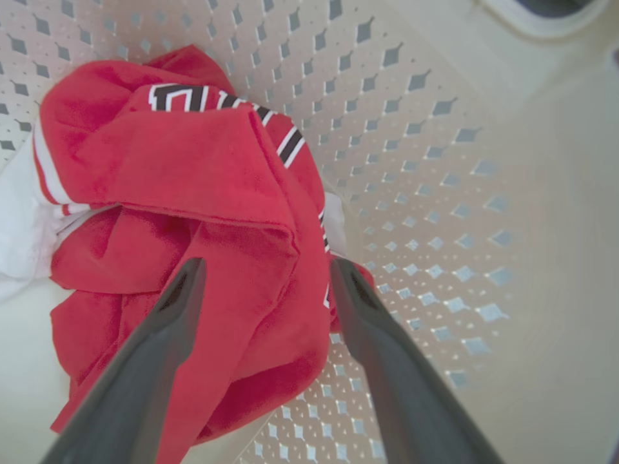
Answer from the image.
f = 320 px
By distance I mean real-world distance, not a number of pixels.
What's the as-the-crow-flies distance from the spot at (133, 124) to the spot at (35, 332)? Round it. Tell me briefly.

It's about 6 inches.

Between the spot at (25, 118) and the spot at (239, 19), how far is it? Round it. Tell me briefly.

My estimate is 6 inches.

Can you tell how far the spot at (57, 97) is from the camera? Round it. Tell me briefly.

I'd say 6 inches.

